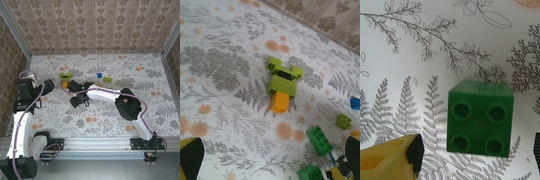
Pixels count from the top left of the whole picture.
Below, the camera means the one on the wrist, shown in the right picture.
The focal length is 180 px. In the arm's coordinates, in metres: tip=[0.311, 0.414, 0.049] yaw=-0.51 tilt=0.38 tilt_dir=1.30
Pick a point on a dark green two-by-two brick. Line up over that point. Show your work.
Dark green two-by-two brick: pixel (480, 119)
Going straight down, the gripper lands at: (479, 141)
Offset right in the picture ≈ 0.002 m
Offset up in the picture ≈ 0.015 m
Picture right, in the arm's axes = (cos(yaw), sin(yaw)) = (cos(-0.51), sin(-0.51)) = (0.873, -0.488)
Picture up, in the arm's axes = (-sin(yaw), cos(yaw)) = (0.488, 0.873)
Move = offset right × picture right + offset up × picture up = 0.002 × (0.873, -0.488) + 0.015 × (0.488, 0.873) = (0.009, 0.012) m
Goal = tip + move = (0.311, 0.414) + (0.009, 0.012) = (0.320, 0.426) m
Distance to move = √(0.009² + 0.012²) = 0.015 m
Lined up to begin with (within 0.02 m)? 0.015 < 0.02, so yes
